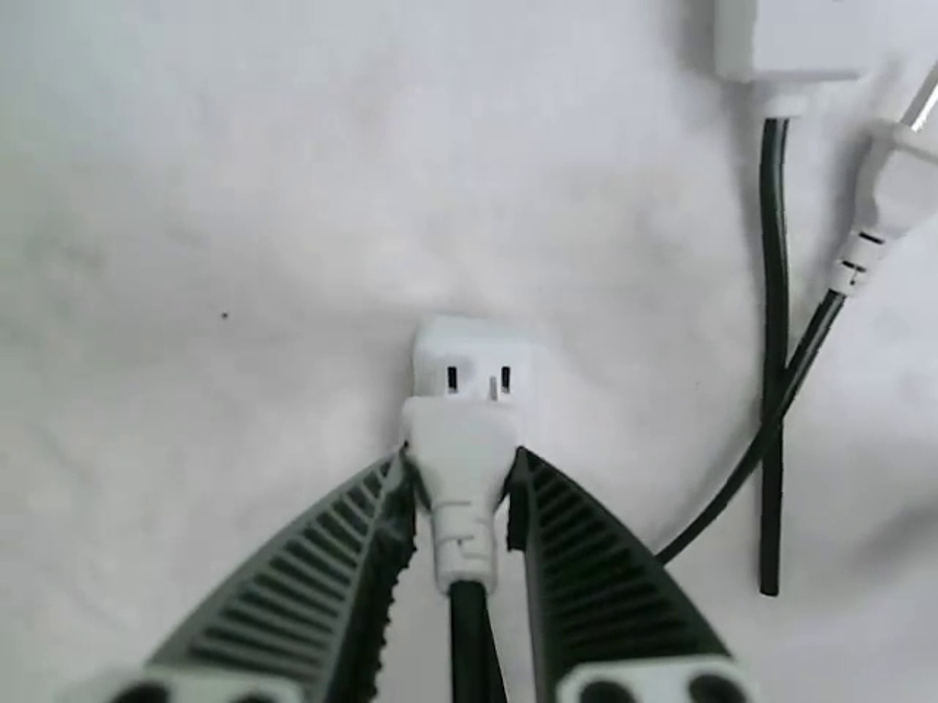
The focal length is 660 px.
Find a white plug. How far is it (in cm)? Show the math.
Pixel: (897, 186)
Edge pixels: (879, 263), (932, 69)
Size in the image = √((932 − 879)² + (263 − 69)²) = 201 px
Physical size ≈ 4.0 cm
Distance = focal length × physical size / size in the image = 660 × 4.0 / 201 = 13.1 cm
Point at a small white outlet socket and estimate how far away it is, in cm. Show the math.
Pixel: (466, 359)
Edge pixels: (415, 345), (534, 381)
Size in the image = √((534 − 415)² + (381 − 345)²) = 124 px
Physical size ≈ 3.0 cm
Distance = focal length × physical size / size in the image = 660 × 3.0 / 124 = 16.0 cm
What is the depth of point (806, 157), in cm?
14.8
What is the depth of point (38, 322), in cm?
16.6
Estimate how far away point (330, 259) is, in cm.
16.0
